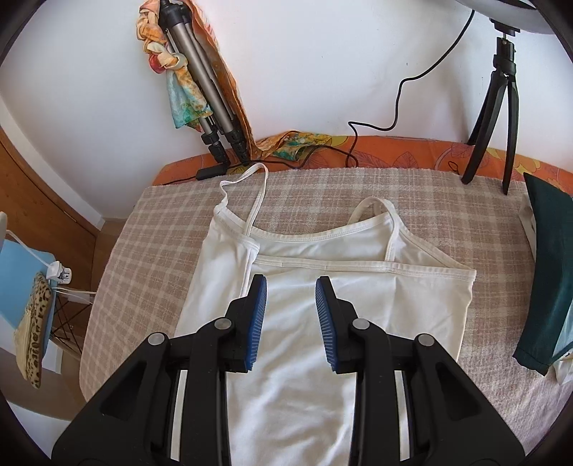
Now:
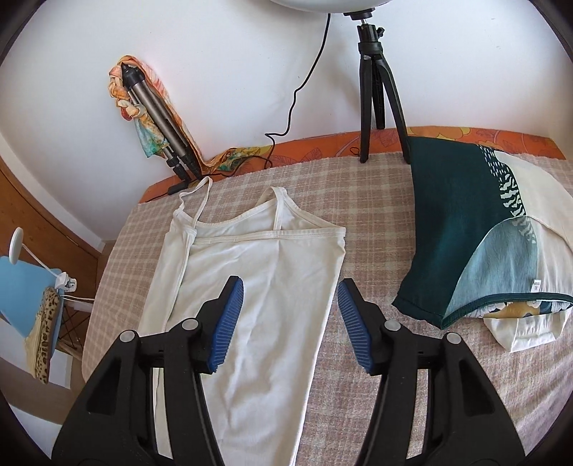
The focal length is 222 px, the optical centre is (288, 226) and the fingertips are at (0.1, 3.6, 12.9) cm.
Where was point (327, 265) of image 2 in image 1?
[453, 313]
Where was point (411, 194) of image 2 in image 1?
[515, 233]
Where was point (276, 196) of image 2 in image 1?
[390, 214]
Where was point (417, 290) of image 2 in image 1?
[536, 342]
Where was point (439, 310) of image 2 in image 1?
[548, 360]
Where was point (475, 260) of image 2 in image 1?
[569, 313]
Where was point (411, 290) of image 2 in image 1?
[531, 342]
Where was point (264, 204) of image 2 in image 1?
[367, 220]
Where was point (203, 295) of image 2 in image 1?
[280, 346]
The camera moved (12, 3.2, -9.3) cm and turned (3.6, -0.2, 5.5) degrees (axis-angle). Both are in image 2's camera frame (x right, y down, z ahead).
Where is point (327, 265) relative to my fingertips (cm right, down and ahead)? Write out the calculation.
Same point in image 1: (453, 313)
Lens distortion: too large to triangulate
Depth by eye ≈ 24.6 cm
Right of the camera ≈ 4.5 cm
Down from the camera ≈ 4.4 cm
From the fingertips = (right, down, depth) - fingertips = (4.5, 4.4, 24.6) - (0.1, 3.6, 12.9) = (4.4, 0.8, 11.7) cm
If I closed now, would that point be between the fingertips? no
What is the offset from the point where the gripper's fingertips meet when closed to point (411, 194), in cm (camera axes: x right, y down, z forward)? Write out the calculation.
Same point in image 1: (515, 233)
Lens distortion: too large to triangulate
Depth by eye ≈ 25.4 cm
Right of the camera ≈ 16.0 cm
Down from the camera ≈ -4.1 cm
From the fingertips = (right, down, depth) - fingertips = (16.0, -4.1, 25.4) - (0.1, 3.6, 12.9) = (15.9, -7.7, 12.5) cm
If I closed now, would that point be between the fingertips? no
